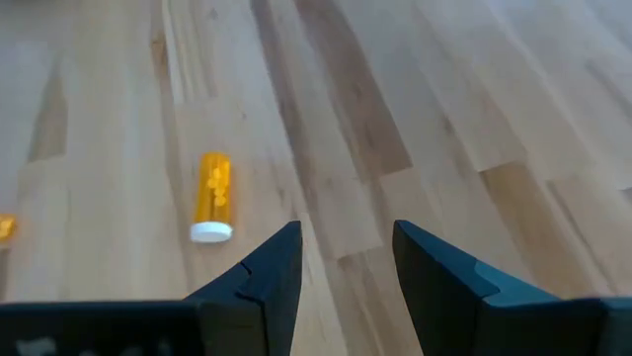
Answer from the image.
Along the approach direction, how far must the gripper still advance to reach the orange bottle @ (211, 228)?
89 millimetres along the approach axis.
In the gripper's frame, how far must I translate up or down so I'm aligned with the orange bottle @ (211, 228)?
The gripper should go 50 millimetres down.
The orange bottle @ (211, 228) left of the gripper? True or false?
True
